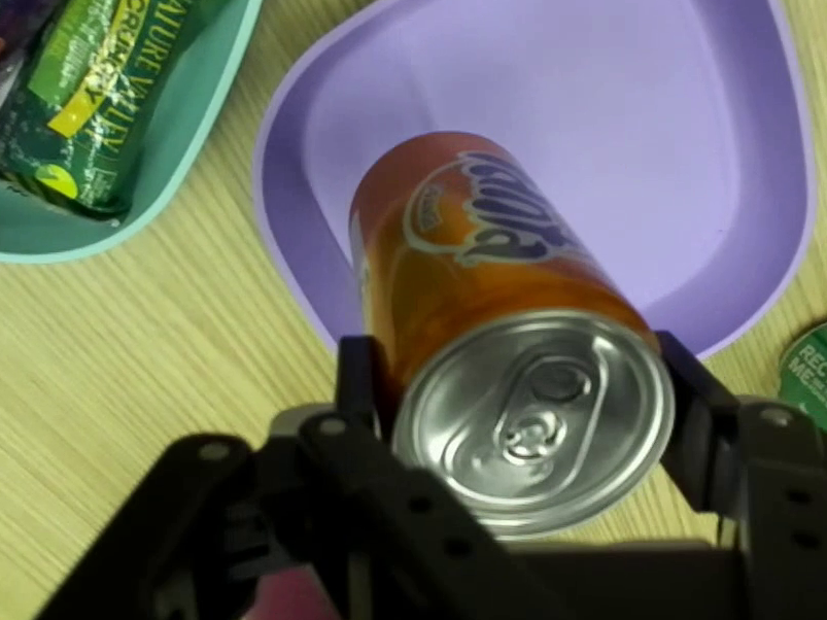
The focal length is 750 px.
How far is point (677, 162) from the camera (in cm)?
28.8
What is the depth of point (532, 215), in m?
0.17
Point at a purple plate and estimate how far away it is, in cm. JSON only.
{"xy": [578, 47], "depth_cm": 26.3}
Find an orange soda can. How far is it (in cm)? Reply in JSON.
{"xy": [464, 233], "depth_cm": 16.1}
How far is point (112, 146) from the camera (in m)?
0.24
